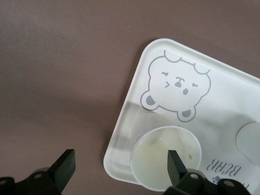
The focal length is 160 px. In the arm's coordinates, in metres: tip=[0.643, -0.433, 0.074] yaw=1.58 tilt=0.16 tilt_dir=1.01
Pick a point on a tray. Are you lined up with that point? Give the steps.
Tray: at (227, 94)
Where the gripper would land: (117, 133)
Error right in the image ≈ 0.175 m
Error up in the image ≈ 0.052 m
Image right, in the arm's axes = (cos(yaw), sin(yaw)) = (cos(1.58), sin(1.58)) = (-0.009, 1.000)
Image up, in the arm's axes = (-sin(yaw), cos(yaw)) = (-1.000, -0.009)
Move = error right * image right + error up * image up = 0.175 * (-0.009, 1.000) + 0.052 * (-1.000, -0.009) = (-0.054, 0.175) m
New position = tip + move = (0.643, -0.433) + (-0.054, 0.175) = (0.589, -0.258) m
Length of the move = sqrt((-0.054)^2 + 0.175^2) = 0.183 m
Lined up (within 0.02 m)? 0.183 >= 0.02, so no
